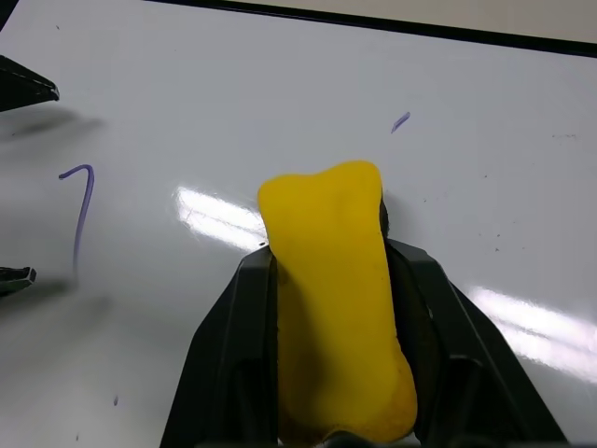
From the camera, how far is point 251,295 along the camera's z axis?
74mm

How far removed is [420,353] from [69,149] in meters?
0.171

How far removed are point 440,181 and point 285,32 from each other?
93mm

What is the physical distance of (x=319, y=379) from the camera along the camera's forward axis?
0.075 metres

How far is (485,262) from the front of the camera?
10.8cm

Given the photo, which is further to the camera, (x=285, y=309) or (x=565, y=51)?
(x=565, y=51)

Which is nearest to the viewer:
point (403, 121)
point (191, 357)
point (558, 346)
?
point (191, 357)

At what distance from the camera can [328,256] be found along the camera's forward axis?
0.085m

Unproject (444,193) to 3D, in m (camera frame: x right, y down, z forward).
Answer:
(0.048, -0.010, 0.117)

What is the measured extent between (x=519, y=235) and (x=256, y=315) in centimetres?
8.6

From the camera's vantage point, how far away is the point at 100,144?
164 mm

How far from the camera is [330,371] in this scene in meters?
0.075

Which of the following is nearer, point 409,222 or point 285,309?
point 285,309

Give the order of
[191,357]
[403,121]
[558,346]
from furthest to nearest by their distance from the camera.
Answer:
[403,121]
[558,346]
[191,357]

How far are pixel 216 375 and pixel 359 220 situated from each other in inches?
1.92

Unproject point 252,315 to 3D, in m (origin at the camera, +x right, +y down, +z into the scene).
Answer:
(-0.008, 0.017, 0.068)

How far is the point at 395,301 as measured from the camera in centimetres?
8.5

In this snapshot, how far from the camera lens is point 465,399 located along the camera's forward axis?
6.2 cm

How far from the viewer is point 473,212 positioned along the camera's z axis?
114 millimetres

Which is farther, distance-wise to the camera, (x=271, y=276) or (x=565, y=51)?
(x=565, y=51)

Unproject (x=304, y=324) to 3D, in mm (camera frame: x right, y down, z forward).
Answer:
(2, 22, 82)

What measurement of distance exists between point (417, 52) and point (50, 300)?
0.555ft

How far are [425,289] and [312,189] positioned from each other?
0.040 metres
